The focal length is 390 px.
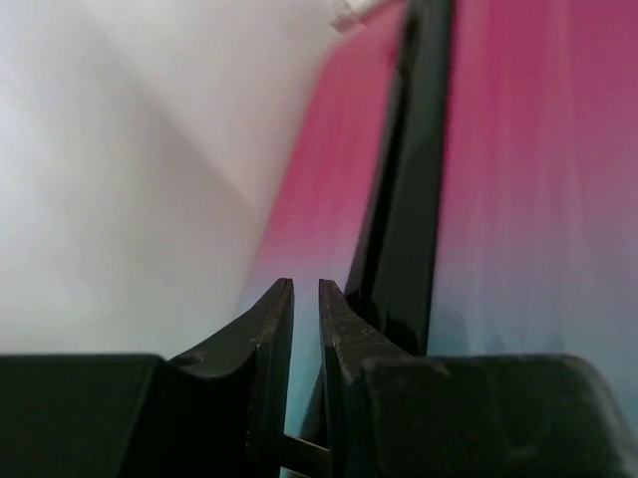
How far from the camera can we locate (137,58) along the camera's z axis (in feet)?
0.71

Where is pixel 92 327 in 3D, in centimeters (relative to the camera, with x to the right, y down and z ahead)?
(-11.0, 4.0, 18.6)

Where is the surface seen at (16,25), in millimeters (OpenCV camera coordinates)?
(-146, -105, 185)

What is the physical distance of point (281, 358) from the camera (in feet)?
0.38

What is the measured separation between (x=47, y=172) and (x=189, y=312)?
0.318 ft

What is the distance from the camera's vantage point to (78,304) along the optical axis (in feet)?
0.60

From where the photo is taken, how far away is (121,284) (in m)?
0.20

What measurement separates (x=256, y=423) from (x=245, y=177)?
7.51 inches

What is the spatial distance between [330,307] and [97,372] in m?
0.08

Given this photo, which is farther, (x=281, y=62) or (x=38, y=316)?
(x=281, y=62)

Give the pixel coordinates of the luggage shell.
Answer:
[528,199]

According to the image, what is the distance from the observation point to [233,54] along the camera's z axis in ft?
0.83

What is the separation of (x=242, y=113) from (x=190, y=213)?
0.252 ft

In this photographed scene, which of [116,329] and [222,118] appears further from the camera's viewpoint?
[222,118]

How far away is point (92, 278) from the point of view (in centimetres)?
18.9

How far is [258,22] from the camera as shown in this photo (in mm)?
269

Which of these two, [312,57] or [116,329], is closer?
[116,329]

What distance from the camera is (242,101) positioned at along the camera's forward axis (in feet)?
0.83
